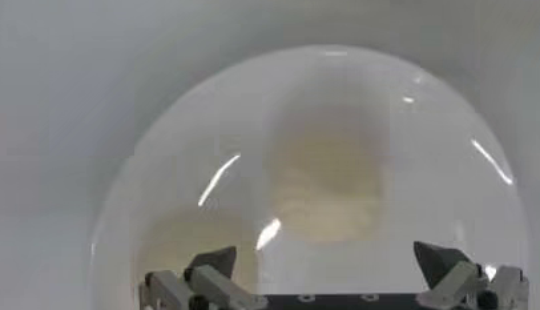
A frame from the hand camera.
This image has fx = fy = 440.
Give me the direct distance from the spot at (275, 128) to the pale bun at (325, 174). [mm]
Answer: 50 millimetres
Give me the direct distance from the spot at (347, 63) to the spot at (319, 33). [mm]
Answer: 34 millimetres
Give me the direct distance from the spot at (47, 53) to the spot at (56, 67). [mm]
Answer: 10 millimetres
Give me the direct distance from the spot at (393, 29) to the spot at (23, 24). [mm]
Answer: 248 millimetres
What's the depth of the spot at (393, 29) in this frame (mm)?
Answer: 324 millimetres
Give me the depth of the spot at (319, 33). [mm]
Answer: 314 millimetres
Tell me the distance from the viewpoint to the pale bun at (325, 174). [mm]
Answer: 317 millimetres
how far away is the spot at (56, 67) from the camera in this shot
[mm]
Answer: 289 millimetres
